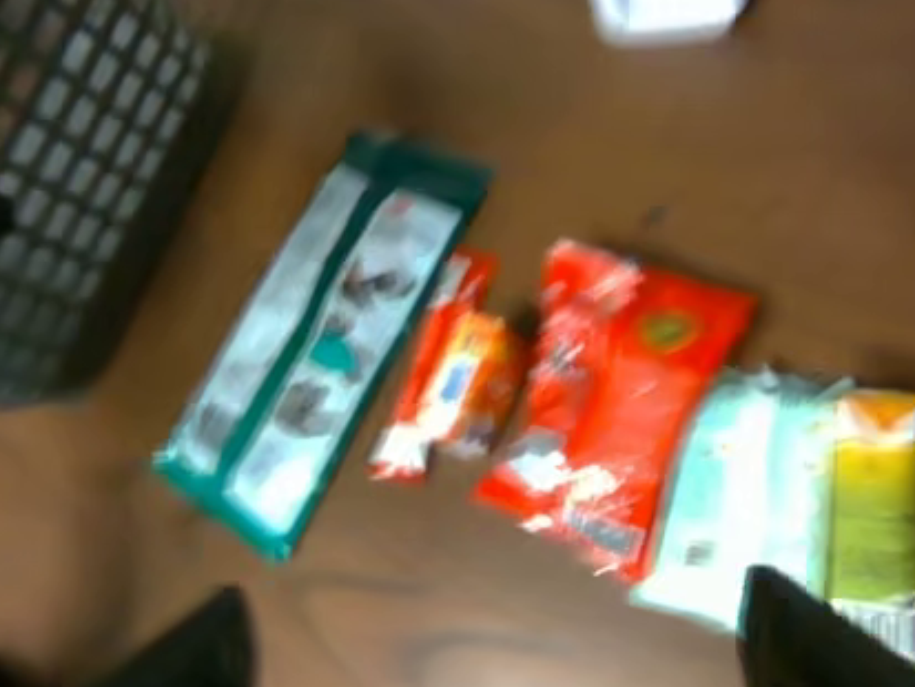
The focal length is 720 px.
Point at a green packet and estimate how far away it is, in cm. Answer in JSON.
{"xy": [253, 450], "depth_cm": 49.5}
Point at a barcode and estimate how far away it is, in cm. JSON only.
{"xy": [902, 628], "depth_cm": 28.2}
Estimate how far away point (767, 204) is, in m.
0.410
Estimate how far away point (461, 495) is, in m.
0.439
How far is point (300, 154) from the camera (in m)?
0.575
